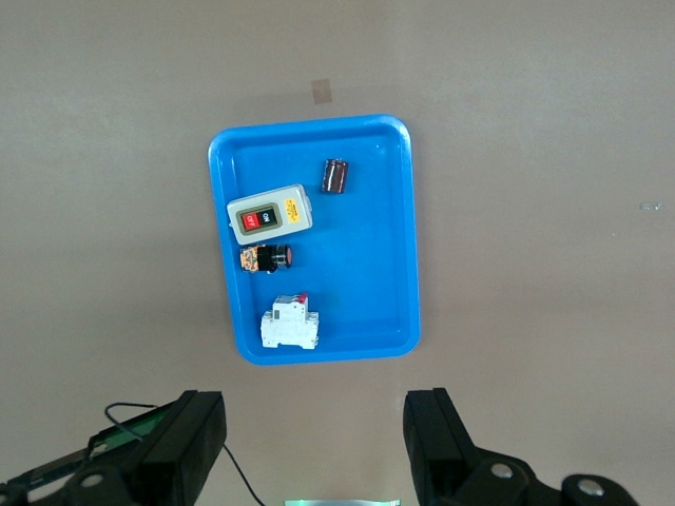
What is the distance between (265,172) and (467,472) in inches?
19.24

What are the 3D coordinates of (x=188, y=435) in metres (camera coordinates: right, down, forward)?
(-0.054, 0.063, 0.144)

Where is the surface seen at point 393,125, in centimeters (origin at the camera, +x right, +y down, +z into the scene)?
(6.7, -16.7, 51.7)

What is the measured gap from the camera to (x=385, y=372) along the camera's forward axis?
0.623 metres

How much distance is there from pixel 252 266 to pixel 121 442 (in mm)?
251

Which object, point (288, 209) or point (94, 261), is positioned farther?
point (94, 261)

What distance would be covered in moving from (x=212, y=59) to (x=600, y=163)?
0.534 meters

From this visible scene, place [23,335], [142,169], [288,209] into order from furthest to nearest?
[23,335]
[142,169]
[288,209]

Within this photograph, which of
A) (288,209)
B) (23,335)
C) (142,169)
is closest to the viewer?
(288,209)

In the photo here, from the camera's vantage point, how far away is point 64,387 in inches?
25.25

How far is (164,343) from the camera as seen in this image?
62.1cm

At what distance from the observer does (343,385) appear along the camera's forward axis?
0.630 metres

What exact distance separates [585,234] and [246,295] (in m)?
0.486

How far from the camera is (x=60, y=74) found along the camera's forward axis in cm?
53.7

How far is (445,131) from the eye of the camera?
54.2 cm

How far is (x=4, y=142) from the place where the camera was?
559mm

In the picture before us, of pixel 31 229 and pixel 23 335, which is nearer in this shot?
pixel 31 229

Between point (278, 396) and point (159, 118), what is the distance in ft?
1.443

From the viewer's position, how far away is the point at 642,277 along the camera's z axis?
58.0 centimetres

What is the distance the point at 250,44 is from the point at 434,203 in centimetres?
31.9

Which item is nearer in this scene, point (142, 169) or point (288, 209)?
point (288, 209)

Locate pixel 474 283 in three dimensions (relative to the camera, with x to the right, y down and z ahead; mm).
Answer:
(192, 37, 588)

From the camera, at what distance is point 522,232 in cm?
57.0
